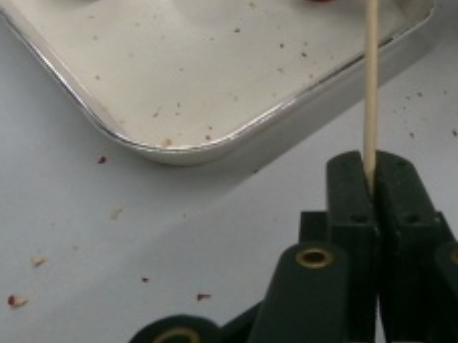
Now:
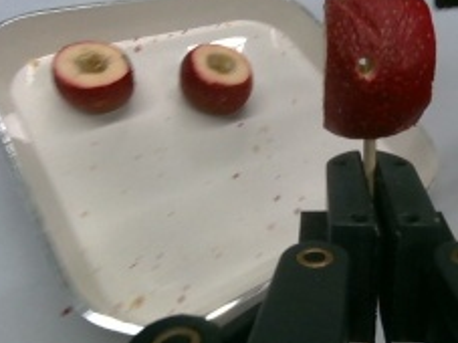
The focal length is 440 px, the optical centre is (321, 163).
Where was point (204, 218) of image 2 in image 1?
[215, 70]
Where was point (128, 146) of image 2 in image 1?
[125, 16]
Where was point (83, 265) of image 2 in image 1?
[108, 118]
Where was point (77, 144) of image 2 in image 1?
[75, 19]
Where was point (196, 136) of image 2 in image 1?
[190, 0]
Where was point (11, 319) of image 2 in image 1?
[53, 171]
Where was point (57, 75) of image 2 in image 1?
out of view
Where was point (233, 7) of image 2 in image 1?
out of view
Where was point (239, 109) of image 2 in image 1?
out of view
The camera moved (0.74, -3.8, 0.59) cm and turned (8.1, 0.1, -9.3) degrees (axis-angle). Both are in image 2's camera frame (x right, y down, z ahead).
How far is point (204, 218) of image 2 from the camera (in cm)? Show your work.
In image 1: (215, 70)
Lens distortion: small
With the camera's turn undone = (215, 70) rotated by (-8.1, -0.1, 9.3) degrees = (228, 118)
Shift in y = 118 - 218 = -100 px
Pixels from centre = 118 - 163 = -45 px
Depth = (focal length * move down - pixels from centre * move ahead) / shift = (440 * (-3.8) - (-45) * 0.59) / (-100) = (-1672 - (-26.55)) / (-100) = -1645.45 / (-100) = 16.5 cm
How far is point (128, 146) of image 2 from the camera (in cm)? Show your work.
In image 1: (125, 16)
Lens distortion: small
With the camera's turn undone = (125, 16) rotated by (-8.1, -0.1, 9.3) degrees = (152, 54)
Shift in y = 54 - 146 = -92 px
Pixels from centre = 54 - 163 = -109 px
Depth = (focal length * move down - pixels from centre * move ahead) / shift = (440 * (-3.8) - (-109) * 0.59) / (-92) = (-1672 - (-64.31)) / (-92) = -1607.69 / (-92) = 17.5 cm
